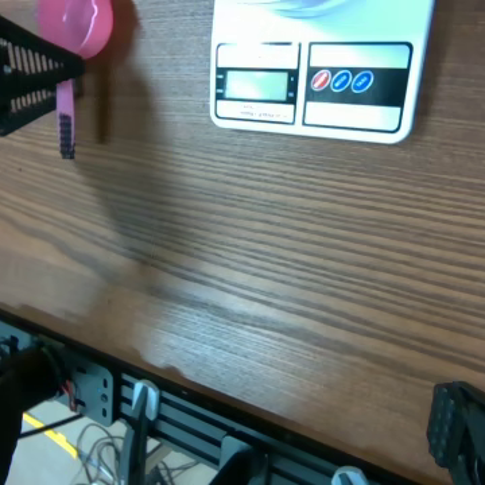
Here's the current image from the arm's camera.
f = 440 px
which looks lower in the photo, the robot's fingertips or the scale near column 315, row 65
The robot's fingertips
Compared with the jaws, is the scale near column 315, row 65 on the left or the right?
Right
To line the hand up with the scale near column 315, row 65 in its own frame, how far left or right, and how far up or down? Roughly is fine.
6 cm right / 6 cm up
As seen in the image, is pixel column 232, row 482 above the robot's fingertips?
No
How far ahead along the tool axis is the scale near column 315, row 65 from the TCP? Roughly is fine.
Roughly 25 cm
